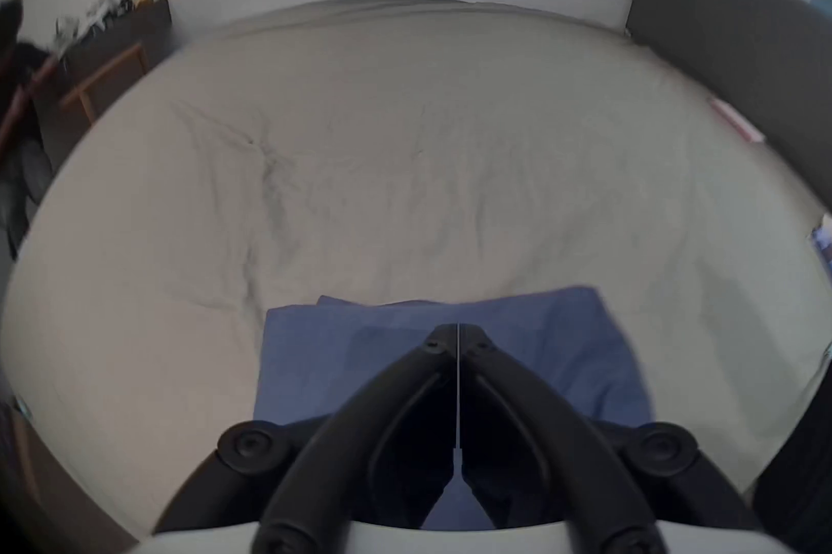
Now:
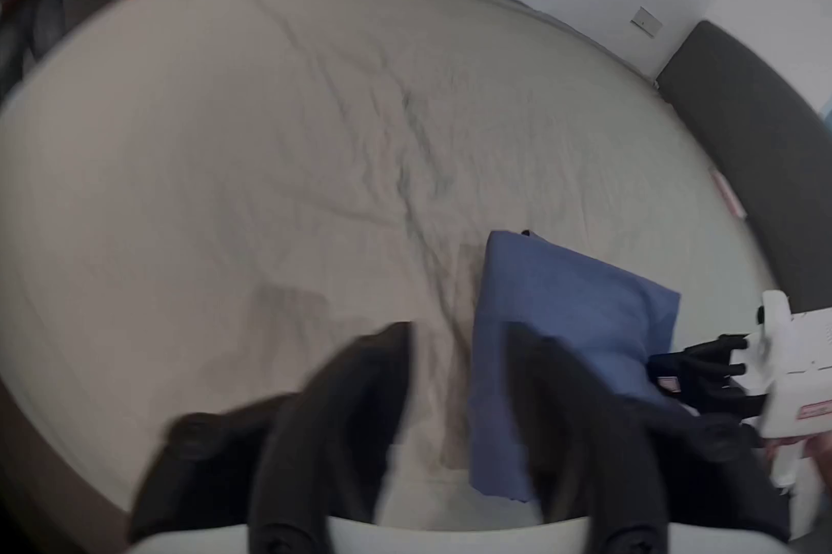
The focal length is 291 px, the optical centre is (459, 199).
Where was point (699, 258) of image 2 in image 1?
[700, 224]
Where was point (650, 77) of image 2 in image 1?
[617, 26]
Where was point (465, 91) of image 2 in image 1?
[340, 132]
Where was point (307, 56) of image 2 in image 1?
[200, 155]
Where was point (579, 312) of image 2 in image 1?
hidden
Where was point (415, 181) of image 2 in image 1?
[262, 257]
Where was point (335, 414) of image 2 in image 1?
on the gripper
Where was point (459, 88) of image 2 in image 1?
[334, 131]
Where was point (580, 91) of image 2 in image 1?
[508, 72]
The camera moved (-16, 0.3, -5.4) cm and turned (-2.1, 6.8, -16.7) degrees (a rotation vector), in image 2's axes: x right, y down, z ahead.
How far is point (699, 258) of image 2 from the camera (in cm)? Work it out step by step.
Same point in image 1: (700, 224)
Lens distortion: too large to triangulate
Depth by eye: about 38.8 cm
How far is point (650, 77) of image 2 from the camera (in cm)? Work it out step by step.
Same point in image 1: (617, 26)
Lens distortion: too large to triangulate
Depth by eye: about 131.1 cm
